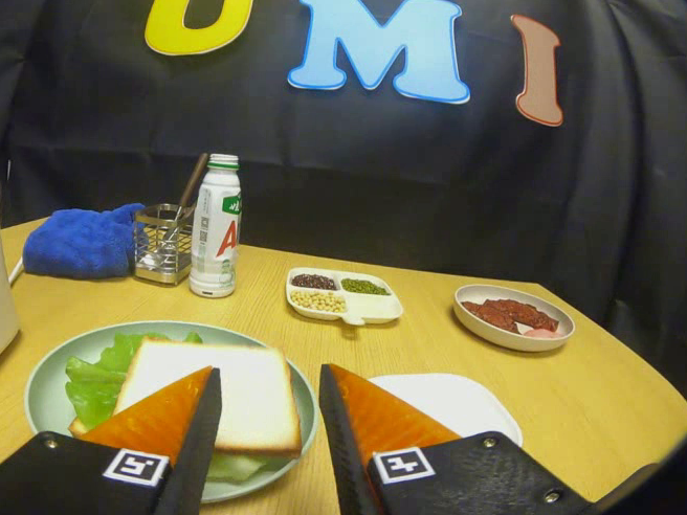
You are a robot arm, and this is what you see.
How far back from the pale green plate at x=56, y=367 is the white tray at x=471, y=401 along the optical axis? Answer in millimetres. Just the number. 98
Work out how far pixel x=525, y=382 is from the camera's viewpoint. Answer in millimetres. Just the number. 318
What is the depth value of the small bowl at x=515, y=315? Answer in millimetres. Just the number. 481
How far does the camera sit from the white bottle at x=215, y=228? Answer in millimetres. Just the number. 393
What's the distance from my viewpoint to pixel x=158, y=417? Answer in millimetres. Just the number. 95
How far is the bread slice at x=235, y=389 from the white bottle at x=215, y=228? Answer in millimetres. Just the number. 272
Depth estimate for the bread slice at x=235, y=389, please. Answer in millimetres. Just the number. 172
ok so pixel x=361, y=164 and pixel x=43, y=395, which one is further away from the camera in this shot pixel x=361, y=164
